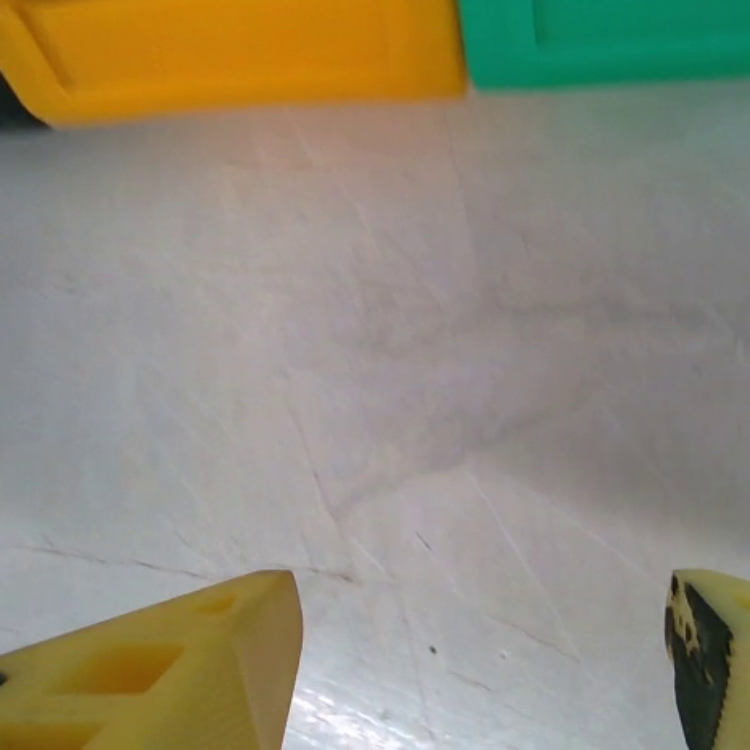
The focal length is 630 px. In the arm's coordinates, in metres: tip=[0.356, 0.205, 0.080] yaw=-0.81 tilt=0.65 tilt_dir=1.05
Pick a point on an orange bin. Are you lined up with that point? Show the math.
Orange bin: pixel (87, 49)
Where the gripper would land if lowered straight down: (538, 548)
Gap right in the image ≈ -0.101 m
Gap up in the image ≈ 0.122 m
Image right, in the arm's axes = (cos(yaw), sin(yaw)) = (cos(-0.81), sin(-0.81)) = (0.689, -0.724)
Image up, in the arm's axes = (-sin(yaw), cos(yaw)) = (0.724, 0.689)
Move = gap right × image right + gap up × image up = -0.101 × (0.689, -0.724) + 0.122 × (0.724, 0.689) = (0.019, 0.157) m
Target = tip + move = (0.356, 0.205) + (0.019, 0.157) = (0.375, 0.362) m
Distance to move = √(0.019² + 0.157²) = 0.158 m
Lined up (within 0.02 m)? 0.158 ≥ 0.02, so no
